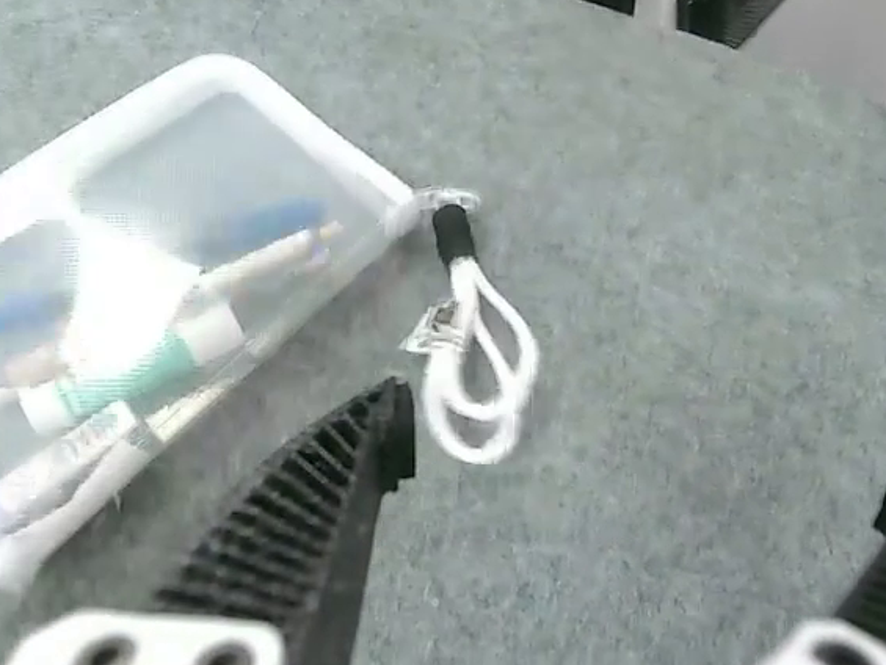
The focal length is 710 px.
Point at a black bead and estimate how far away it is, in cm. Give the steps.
Position in the image: (452, 229)
Edge pixels: (445, 206), (458, 258)
Apparent size = sqrt((458 - 445)^2 + (258 - 206)^2) = 54 px
Physical size ≈ 2.8 cm
Distance = focal length * physical size / apparent size = 710 * 2.8 / 54 = 36.8 cm
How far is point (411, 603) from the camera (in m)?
0.286
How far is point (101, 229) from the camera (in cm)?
31.7
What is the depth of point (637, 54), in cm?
41.6
